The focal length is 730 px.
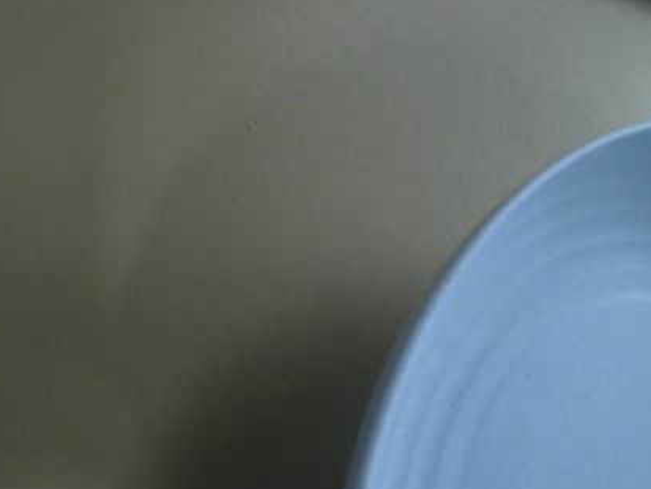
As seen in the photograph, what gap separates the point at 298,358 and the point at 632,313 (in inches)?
3.57

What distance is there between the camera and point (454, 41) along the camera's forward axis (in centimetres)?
24.1

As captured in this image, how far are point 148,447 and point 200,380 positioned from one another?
21 mm

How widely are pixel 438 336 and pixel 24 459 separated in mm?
103

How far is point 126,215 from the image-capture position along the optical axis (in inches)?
7.49

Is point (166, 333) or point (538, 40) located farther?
point (538, 40)

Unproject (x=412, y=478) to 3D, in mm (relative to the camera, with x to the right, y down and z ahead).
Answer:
(19, 52, 164)

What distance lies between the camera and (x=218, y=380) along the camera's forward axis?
0.197 metres

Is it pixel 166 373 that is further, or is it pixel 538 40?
pixel 538 40

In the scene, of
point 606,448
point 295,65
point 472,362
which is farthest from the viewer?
point 295,65

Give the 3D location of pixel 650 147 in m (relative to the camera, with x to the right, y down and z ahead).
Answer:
(0.078, -0.023, 0.180)

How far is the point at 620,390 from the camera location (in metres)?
0.197

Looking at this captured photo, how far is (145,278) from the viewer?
191mm

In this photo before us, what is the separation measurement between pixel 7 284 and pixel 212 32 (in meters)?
0.089

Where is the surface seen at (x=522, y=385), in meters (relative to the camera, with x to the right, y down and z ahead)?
(0.048, 0.034, 0.182)

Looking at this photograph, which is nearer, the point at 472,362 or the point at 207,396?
the point at 472,362

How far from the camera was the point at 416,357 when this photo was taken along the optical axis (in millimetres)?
142

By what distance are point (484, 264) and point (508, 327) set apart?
0.067 ft

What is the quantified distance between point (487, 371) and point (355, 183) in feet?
0.236

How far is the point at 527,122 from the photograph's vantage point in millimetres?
251

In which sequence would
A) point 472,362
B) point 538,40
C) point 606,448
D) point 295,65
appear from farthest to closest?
point 538,40, point 295,65, point 606,448, point 472,362

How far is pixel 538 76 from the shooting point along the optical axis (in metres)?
0.255

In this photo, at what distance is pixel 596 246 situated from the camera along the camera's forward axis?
0.620 feet
